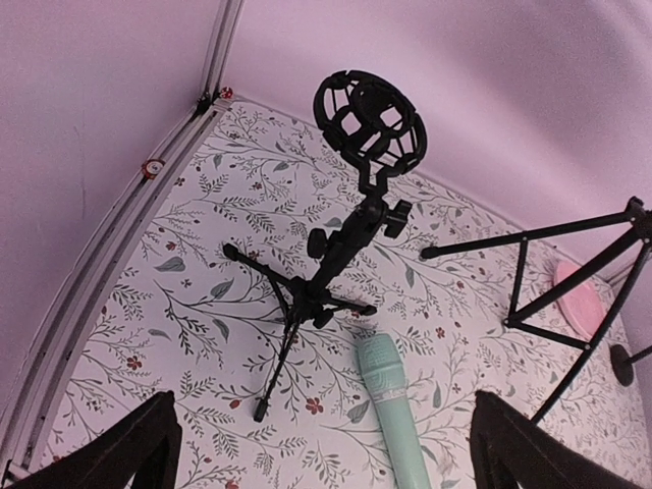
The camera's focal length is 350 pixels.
Q1. If the small tripod support @ [594, 223] were moved to the other side of the microphone @ [379, 359], which way would it travel in the picture, right or left?
A1. left

Q2. Is it wrong to say that the small tripod support @ [594, 223] sits right of the microphone @ [379, 359] from the camera's point of view?
A2. no

